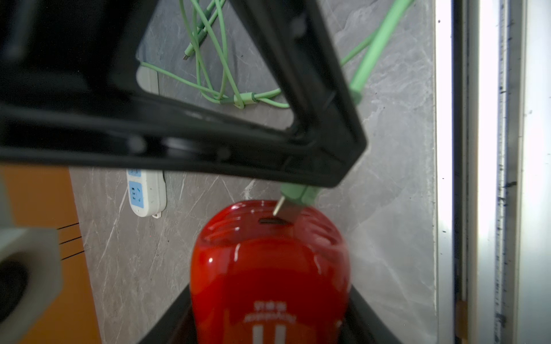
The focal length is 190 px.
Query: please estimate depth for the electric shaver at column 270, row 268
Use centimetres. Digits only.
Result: 5
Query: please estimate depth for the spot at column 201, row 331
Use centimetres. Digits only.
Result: 6
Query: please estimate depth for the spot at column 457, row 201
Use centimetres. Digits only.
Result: 13
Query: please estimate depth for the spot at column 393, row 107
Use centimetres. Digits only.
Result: 14
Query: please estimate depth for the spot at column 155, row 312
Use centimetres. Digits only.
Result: 35
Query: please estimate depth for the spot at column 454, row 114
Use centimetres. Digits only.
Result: 13
